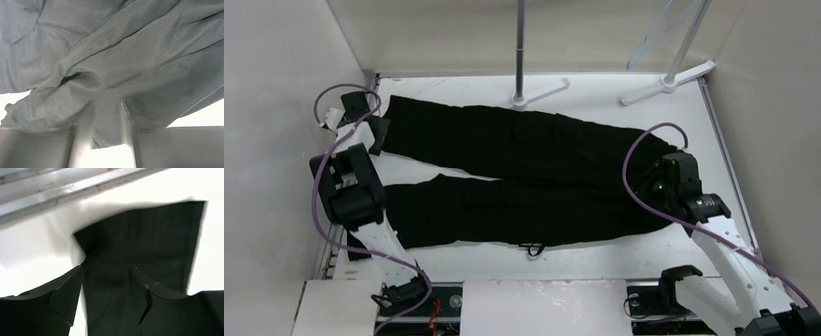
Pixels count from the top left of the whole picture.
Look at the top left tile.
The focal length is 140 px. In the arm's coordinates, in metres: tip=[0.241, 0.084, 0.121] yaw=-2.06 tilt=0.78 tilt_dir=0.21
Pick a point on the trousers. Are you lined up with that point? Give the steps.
Trousers: at (122, 52)
Where the gripper would land if lowered straight down: (131, 85)
Offset right in the picture ≈ -0.001 m
Offset up in the picture ≈ 0.048 m
Picture right, in the arm's axes = (cos(yaw), sin(yaw)) = (cos(-2.06), sin(-2.06)) = (-0.470, -0.883)
Picture up, in the arm's axes = (-sin(yaw), cos(yaw)) = (0.883, -0.470)
Move = offset right · picture right + offset up · picture up = -0.001 · (-0.470, -0.883) + 0.048 · (0.883, -0.470) = (0.043, -0.022) m
New position = tip + move = (0.241, 0.084) + (0.043, -0.022) = (0.284, 0.062) m
Length of the move = √(0.043² + (-0.022)²) = 0.048 m
Lined up (within 0.02 m)? 0.048 ≥ 0.02, so no
